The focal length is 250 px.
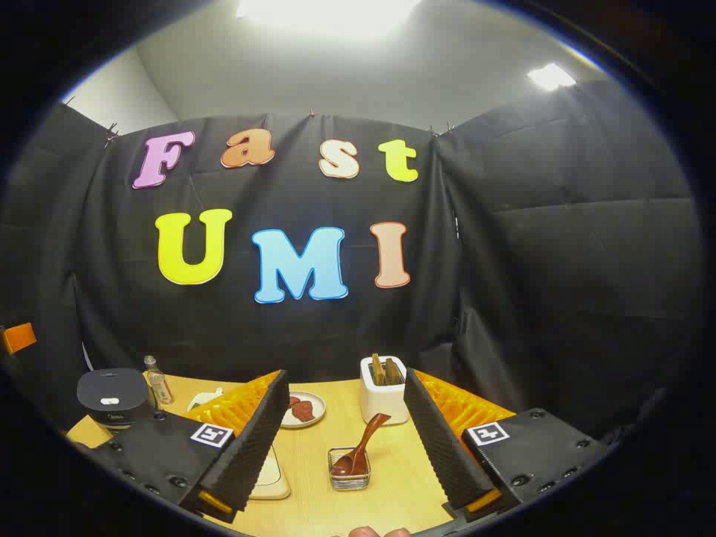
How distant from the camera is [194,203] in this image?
73.0 cm

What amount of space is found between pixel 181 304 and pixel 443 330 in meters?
1.128

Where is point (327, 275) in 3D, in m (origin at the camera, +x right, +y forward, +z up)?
(-0.119, 0.916, -0.031)

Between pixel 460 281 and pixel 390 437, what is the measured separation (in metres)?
0.853

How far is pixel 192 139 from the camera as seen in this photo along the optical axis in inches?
28.05

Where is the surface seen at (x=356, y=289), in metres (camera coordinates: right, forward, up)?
(-0.004, 0.958, -0.093)

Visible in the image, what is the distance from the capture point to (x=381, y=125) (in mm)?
1101

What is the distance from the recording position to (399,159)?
3.646ft

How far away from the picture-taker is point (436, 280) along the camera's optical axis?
107.7 cm

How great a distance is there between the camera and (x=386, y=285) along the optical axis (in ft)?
3.300

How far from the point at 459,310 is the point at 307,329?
27.60 inches

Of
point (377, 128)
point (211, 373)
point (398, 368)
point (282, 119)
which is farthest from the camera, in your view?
point (377, 128)

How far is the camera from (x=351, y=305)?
0.945 metres

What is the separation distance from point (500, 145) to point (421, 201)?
54.0cm

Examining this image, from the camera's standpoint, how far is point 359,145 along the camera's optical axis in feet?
3.380

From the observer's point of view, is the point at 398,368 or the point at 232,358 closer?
the point at 398,368

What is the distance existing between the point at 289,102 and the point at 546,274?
1456 millimetres

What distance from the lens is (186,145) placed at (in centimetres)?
70.1

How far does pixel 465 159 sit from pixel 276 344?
4.308 feet

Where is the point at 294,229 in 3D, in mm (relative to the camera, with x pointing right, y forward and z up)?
(-240, 885, 171)

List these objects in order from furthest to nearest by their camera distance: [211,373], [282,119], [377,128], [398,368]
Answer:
[377,128]
[282,119]
[211,373]
[398,368]

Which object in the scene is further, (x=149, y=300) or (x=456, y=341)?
(x=456, y=341)

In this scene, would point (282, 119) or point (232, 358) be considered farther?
point (282, 119)
